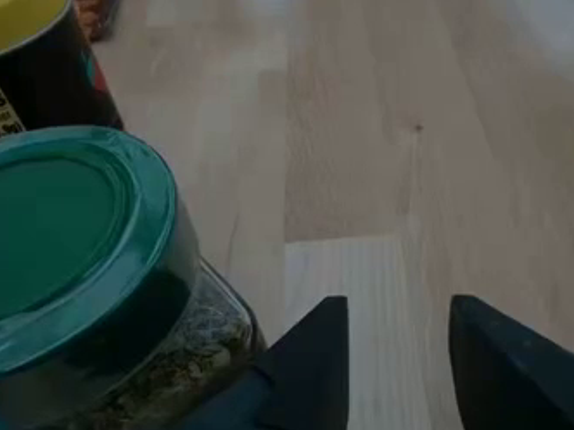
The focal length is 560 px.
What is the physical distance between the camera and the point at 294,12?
1.080ft

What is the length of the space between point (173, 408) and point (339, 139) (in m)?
0.18

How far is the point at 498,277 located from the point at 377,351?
5.0cm

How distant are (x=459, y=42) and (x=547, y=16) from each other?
0.06 meters

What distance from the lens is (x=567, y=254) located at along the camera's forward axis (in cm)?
18.8

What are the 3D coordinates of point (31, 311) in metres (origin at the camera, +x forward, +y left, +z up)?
(0.069, 0.030, -0.011)

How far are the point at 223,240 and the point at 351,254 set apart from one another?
4.9 centimetres

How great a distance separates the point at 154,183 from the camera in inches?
3.17

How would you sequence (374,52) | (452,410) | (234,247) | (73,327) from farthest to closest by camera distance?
1. (374,52)
2. (234,247)
3. (452,410)
4. (73,327)

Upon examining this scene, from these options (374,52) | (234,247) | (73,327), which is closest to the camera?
(73,327)

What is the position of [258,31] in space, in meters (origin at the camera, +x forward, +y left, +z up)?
(0.319, 0.015, 0.102)

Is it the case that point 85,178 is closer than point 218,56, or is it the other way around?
point 85,178

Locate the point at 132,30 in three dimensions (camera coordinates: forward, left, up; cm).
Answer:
(33.8, 8.9, 10.7)

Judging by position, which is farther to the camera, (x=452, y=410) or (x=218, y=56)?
(x=218, y=56)

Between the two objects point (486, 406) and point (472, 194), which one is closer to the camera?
point (486, 406)

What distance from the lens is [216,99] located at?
0.916ft

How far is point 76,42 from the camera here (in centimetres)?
14.5

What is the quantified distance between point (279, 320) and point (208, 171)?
0.08 metres

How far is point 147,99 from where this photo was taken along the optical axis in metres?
0.29

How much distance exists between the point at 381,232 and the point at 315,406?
0.483 ft

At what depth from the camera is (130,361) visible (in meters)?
0.07

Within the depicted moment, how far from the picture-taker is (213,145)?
0.26 meters

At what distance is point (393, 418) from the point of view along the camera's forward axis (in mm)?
159
